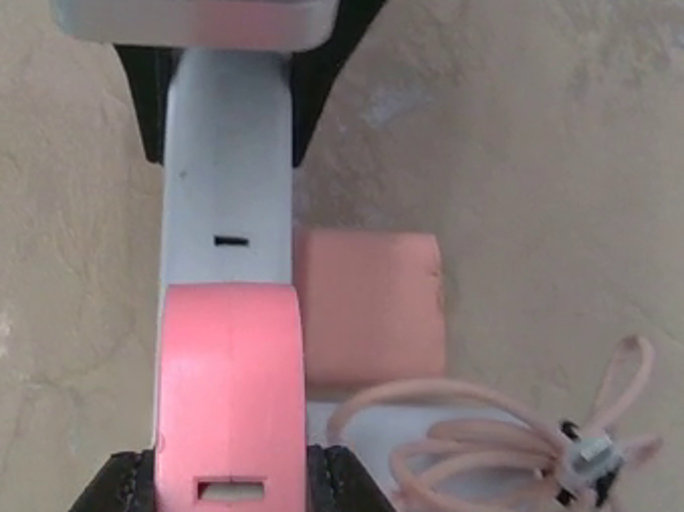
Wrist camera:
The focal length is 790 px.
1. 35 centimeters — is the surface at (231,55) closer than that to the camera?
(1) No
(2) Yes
(2) Yes
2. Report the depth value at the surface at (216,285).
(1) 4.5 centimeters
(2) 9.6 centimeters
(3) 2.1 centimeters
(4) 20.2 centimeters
(2) 9.6 centimeters
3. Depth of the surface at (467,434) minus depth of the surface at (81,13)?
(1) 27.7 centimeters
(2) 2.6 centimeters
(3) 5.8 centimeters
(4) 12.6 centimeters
(3) 5.8 centimeters
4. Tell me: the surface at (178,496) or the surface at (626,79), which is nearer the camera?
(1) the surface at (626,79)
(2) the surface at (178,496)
(2) the surface at (178,496)
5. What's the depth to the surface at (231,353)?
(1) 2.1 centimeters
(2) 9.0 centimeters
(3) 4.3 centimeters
(2) 9.0 centimeters
